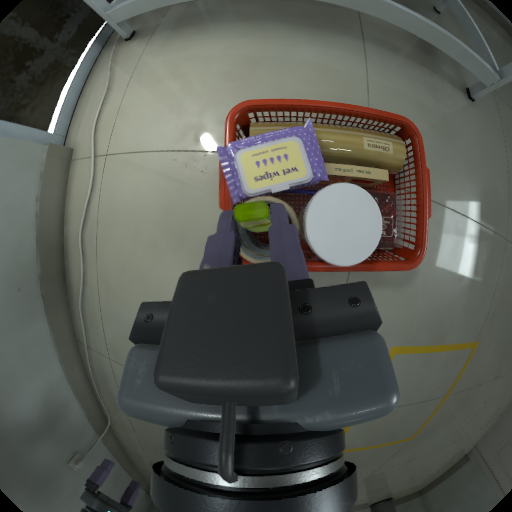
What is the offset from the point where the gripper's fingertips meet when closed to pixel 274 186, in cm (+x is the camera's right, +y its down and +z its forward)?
(2.5, -6.4, 10.3)

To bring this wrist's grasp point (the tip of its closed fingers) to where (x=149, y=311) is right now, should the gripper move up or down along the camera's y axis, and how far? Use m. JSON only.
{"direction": "down", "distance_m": 0.049}

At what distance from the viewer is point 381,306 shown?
1.277ft

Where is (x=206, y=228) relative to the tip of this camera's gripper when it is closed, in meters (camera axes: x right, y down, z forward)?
(-0.095, -0.028, 0.239)

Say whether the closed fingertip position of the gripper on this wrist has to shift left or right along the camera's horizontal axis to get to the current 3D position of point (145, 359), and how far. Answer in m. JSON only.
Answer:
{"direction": "left", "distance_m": 0.038}

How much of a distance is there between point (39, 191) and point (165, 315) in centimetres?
62.1

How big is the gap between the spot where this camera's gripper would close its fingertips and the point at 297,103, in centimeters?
24.0

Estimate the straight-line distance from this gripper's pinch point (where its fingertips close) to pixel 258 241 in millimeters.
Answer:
219

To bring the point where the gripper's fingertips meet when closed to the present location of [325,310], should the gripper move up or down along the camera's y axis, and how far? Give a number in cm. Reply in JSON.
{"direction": "down", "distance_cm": 4.4}

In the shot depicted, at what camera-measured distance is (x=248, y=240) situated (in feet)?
1.09

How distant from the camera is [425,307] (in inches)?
14.92

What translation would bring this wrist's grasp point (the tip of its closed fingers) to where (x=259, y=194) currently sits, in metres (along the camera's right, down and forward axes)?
(0.006, -0.055, 0.110)

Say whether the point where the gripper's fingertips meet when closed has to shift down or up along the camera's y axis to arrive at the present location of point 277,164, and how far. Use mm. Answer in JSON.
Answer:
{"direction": "up", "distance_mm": 94}

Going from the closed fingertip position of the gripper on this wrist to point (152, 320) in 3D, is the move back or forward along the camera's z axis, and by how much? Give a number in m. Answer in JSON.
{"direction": "back", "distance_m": 0.083}

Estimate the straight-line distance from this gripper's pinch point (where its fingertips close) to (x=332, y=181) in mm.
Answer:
239

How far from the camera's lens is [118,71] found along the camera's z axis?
1.119 feet

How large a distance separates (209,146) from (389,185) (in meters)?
0.37

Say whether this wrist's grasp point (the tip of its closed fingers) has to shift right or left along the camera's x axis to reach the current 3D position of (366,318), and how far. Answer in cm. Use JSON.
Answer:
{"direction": "right", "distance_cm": 3.8}

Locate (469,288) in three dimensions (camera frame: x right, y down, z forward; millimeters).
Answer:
(592, 90, 356)

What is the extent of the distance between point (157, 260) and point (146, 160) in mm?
224
